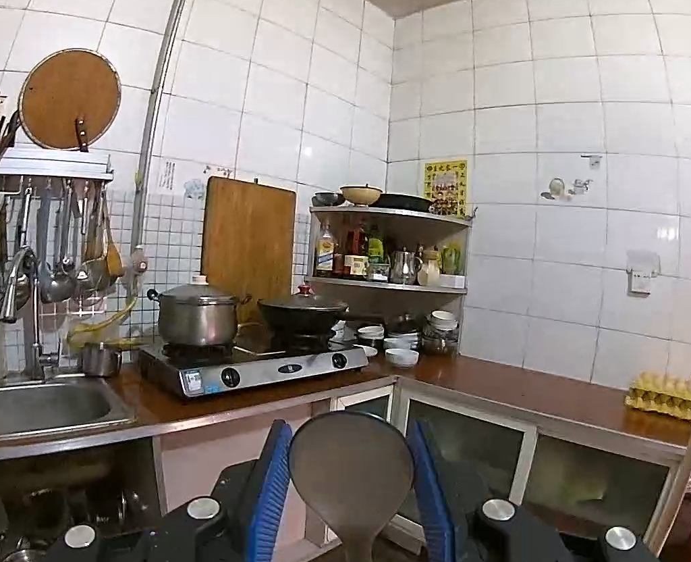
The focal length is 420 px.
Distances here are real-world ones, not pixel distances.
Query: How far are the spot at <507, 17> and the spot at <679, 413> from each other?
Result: Approx. 1.99 meters
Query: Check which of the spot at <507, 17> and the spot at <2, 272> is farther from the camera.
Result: The spot at <507, 17>
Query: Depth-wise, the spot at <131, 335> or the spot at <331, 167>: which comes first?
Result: The spot at <131, 335>
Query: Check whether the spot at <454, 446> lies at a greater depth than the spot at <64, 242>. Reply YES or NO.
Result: YES
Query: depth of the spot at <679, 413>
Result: Approx. 1.00 meters
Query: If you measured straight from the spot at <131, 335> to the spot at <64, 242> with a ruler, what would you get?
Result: Approx. 0.41 meters
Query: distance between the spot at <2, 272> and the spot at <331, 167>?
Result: Approx. 1.50 meters
